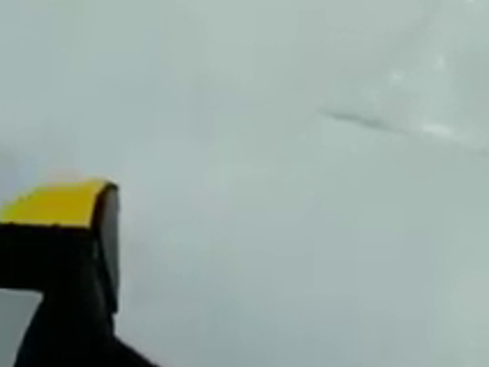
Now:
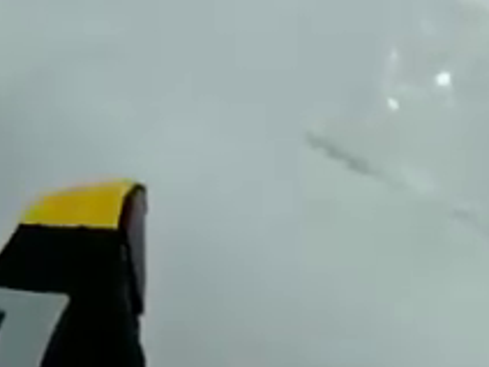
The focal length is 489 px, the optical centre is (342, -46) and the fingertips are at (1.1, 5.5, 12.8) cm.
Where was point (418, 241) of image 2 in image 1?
[438, 175]
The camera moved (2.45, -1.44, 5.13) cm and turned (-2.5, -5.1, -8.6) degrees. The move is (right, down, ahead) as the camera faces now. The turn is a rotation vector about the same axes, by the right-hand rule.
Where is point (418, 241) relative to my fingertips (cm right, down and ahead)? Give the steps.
Match in image 1: (438, 175)
Lens distortion: too large to triangulate
Depth by eye ≈ 21.5 cm
Right of the camera ≈ 3.9 cm
Down from the camera ≈ 14.5 cm
From the fingertips = (right, down, depth) − fingertips = (3.9, 14.5, 21.5) − (1.1, 5.5, 12.8) = (2.8, 9.0, 8.7) cm
Between the fingers? no
